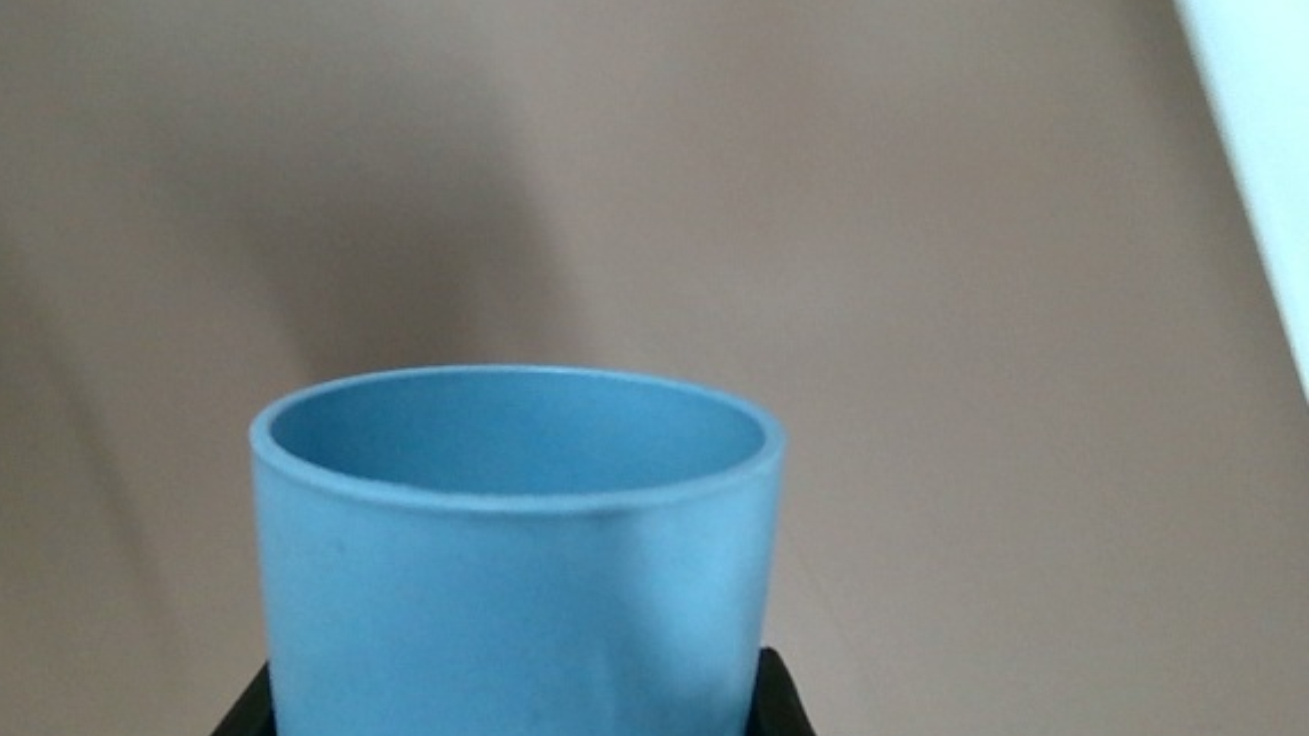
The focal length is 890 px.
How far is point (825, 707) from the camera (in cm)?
34.3
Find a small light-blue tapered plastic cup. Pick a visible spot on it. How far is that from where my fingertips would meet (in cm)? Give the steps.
Where the fingertips would meet: at (525, 689), depth ≈ 16.4 cm
Small light-blue tapered plastic cup: at (515, 558), depth ≈ 10.7 cm
Forward = object depth - fingertip depth = 10.7 - 16.4 = -5.7 cm
Right of the fingertips ≈ 0.2 cm
Down from the fingertips ≈ -3.6 cm
Distance = sqrt(forward^2 + right^2 + down^2) = sqrt((-5.7)^2 + 0.2^2 + (-3.6)^2) = 6.7 cm
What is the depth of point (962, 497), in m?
0.346
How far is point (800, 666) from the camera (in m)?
0.342
